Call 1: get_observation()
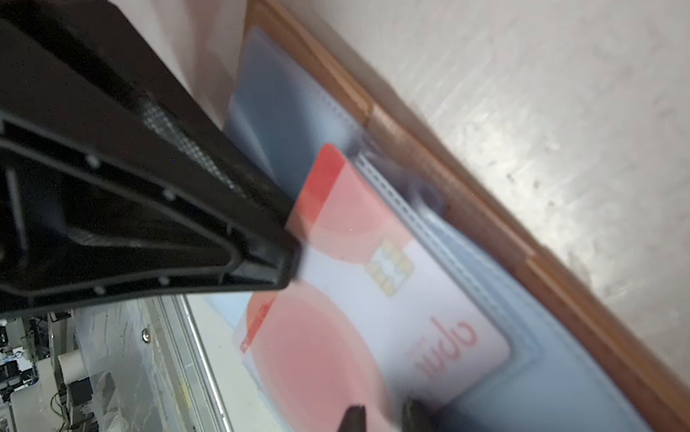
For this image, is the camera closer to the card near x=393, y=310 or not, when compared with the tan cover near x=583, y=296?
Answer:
No
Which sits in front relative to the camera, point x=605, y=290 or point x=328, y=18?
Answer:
Of point x=605, y=290 and point x=328, y=18, the one in front from the camera's view is point x=605, y=290.
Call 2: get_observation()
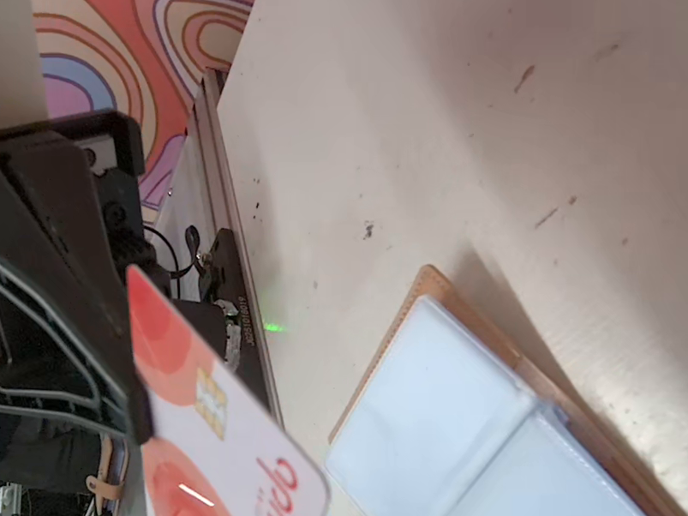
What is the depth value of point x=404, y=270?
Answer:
Point x=404, y=270 has a depth from the camera of 29.2 centimetres.
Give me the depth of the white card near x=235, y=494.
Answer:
The distance from the camera to the white card near x=235, y=494 is 9.4 centimetres.
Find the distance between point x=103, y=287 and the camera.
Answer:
Measured from the camera, point x=103, y=287 is 12.5 centimetres away.
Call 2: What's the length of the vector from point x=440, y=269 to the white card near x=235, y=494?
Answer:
Straight-line distance, point x=440, y=269 to the white card near x=235, y=494: 19.1 centimetres.
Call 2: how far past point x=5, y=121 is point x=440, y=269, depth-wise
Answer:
How much farther point x=440, y=269 is than point x=5, y=121 from the camera: 11.2 centimetres.
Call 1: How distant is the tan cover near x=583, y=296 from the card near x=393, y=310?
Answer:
The vector from the card near x=393, y=310 to the tan cover near x=583, y=296 has a length of 3.8 centimetres.
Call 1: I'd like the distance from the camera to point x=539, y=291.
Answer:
The distance between the lens and point x=539, y=291 is 7.0 centimetres.
